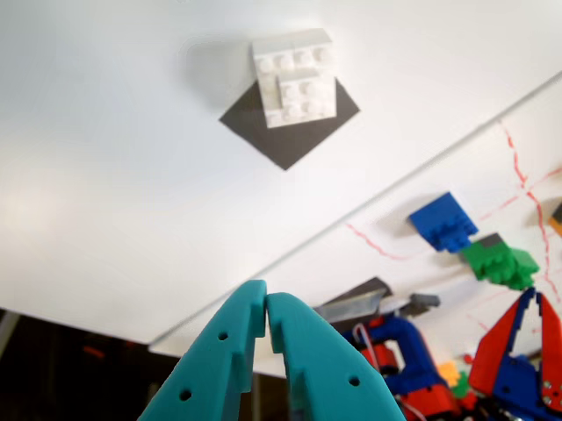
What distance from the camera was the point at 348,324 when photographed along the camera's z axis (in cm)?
29.5

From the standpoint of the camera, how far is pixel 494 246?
9.12 inches

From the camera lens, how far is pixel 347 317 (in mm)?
289

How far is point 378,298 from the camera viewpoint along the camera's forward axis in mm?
283

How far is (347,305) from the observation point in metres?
0.285

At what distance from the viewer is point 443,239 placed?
0.200m
